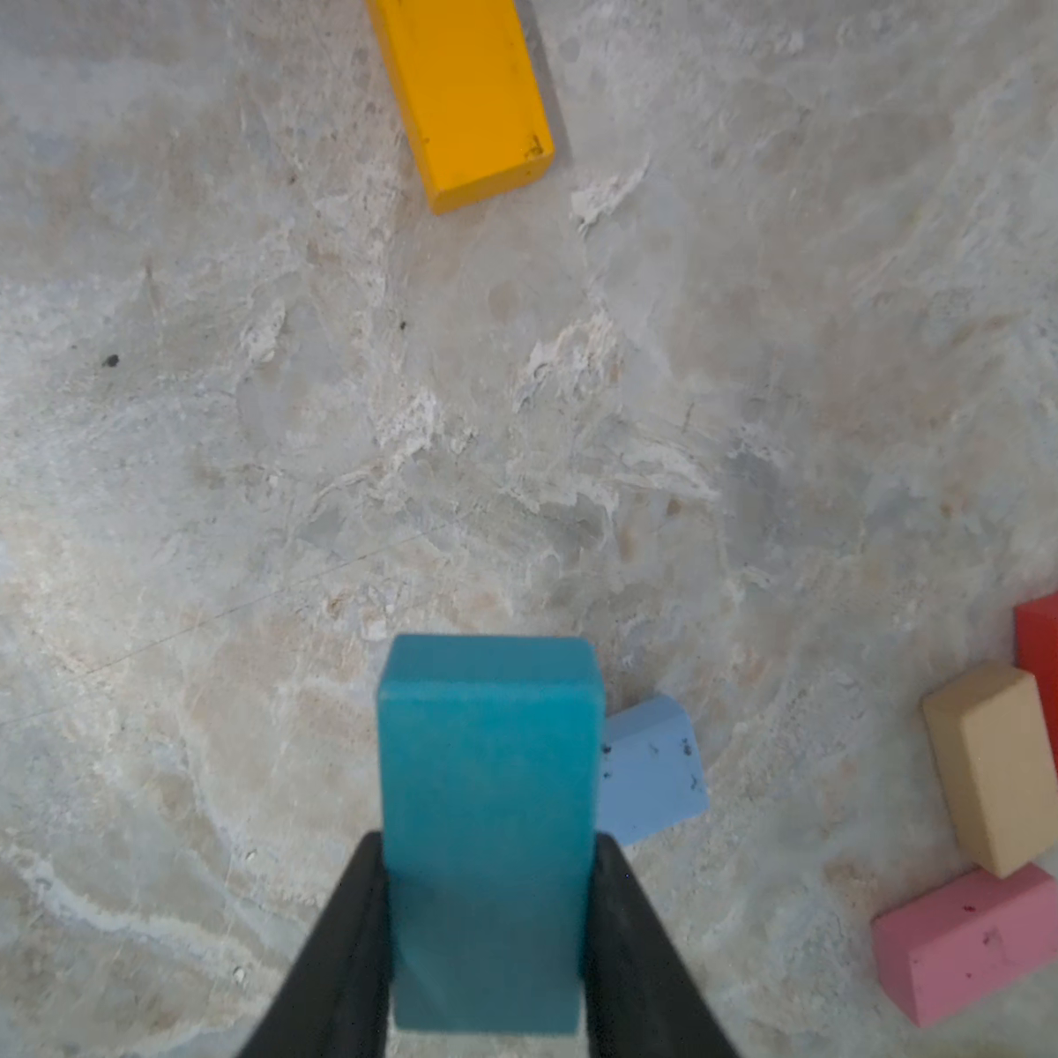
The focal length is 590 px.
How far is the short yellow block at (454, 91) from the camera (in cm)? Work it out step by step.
Physical span: about 3.0 cm
Edge pixels: (400, 108), (531, 67)
Span in pixels = sqrt((531 - 400)^2 + (108 - 67)^2) = 137 px
Distance from the camera = focal length * physical span / span in pixels = 590 * 3.0 / 137 = 12.9 cm
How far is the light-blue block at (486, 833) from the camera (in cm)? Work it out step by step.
Physical span: about 2.9 cm
Edge pixels: (384, 831), (594, 837)
Span in pixels = sqrt((594 - 384)^2 + (837 - 831)^2) = 210 px
Distance from the camera = focal length * physical span / span in pixels = 590 * 2.9 / 210 = 8.1 cm
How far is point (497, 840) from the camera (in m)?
0.081
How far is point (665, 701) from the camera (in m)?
0.170
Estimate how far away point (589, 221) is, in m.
0.154
